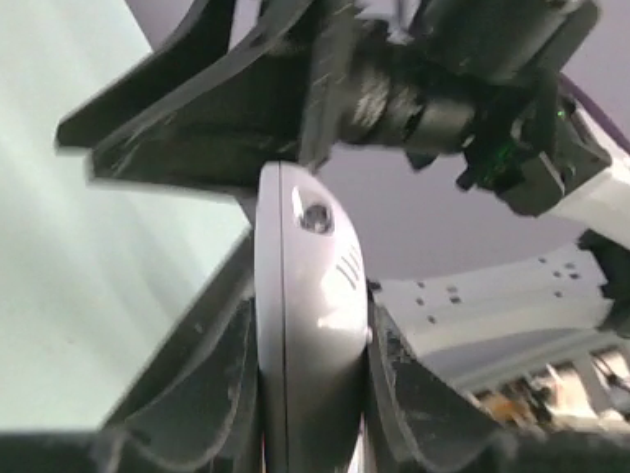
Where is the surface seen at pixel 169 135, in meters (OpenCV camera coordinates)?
(-0.055, -0.038, 0.242)

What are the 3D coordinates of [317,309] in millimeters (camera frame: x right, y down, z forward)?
(0, 12, 103)

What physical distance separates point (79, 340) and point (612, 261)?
16.41 inches

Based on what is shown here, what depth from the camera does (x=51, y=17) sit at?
56.4 cm

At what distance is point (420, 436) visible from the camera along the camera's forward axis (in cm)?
7.8

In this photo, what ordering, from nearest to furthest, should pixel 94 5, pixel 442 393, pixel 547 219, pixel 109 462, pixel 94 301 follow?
pixel 109 462
pixel 442 393
pixel 94 301
pixel 94 5
pixel 547 219

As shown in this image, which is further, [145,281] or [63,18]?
[63,18]

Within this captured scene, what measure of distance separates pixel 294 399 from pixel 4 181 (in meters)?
0.385

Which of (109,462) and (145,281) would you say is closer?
(109,462)

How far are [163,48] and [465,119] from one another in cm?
15.7

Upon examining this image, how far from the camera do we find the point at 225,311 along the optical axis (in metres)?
0.659

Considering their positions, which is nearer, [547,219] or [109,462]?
[109,462]

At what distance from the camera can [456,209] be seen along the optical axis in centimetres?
82.8

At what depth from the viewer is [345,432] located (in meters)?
0.111

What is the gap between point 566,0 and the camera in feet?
0.918

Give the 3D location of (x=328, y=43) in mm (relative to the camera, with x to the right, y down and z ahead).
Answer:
(6, -75, 248)

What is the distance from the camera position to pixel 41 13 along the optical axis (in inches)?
21.75

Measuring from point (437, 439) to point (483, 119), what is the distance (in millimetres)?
289

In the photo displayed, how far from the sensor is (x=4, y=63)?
477 mm

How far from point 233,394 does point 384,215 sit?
0.762 m

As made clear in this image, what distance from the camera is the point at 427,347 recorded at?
0.534 m

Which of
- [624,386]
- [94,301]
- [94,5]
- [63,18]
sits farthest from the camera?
[624,386]

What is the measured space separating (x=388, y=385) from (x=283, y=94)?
0.181m
